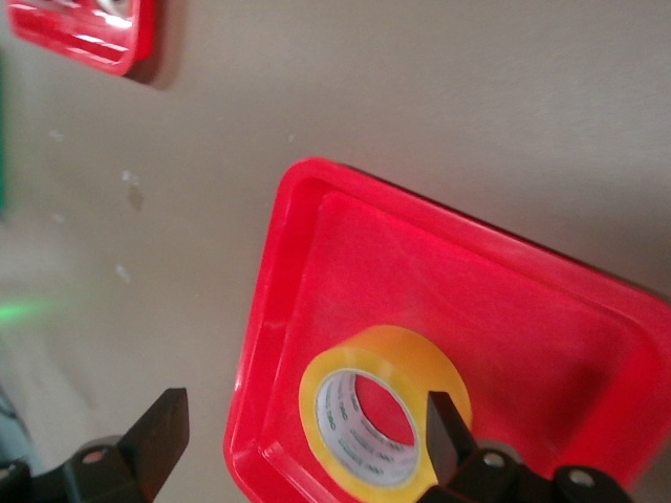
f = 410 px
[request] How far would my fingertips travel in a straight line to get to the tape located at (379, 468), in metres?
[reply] The straight-line distance between the gripper tips and the tape located at (379, 468) is 0.156 m.
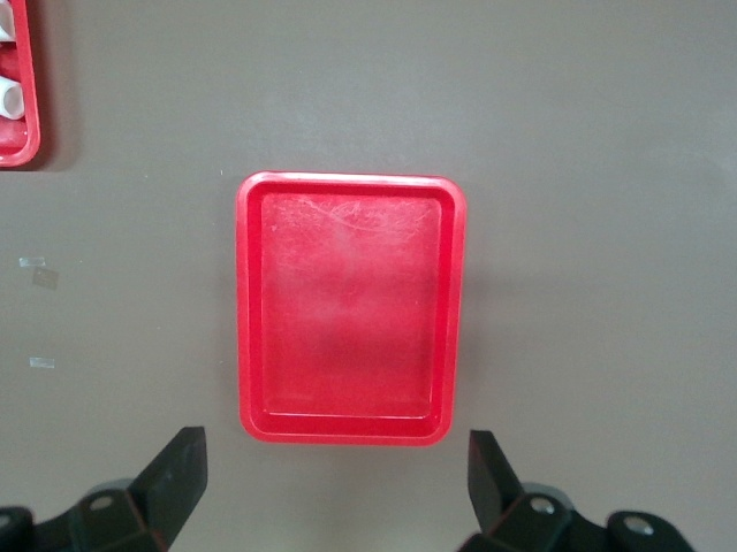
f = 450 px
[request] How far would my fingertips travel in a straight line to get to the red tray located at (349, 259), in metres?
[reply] The straight-line distance between the gripper tips and the red tray located at (349, 259) is 0.395 m.
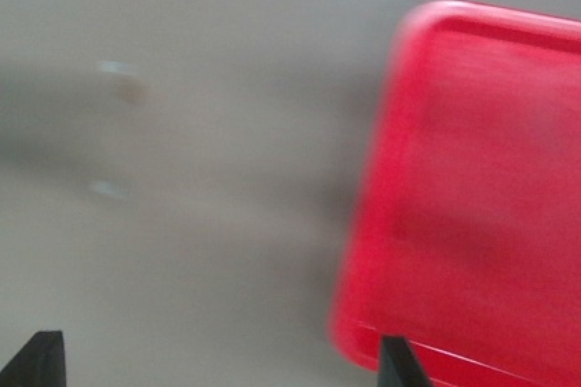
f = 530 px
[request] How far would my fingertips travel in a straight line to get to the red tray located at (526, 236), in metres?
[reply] The straight-line distance between the gripper tips and the red tray located at (526, 236) is 0.367 m.
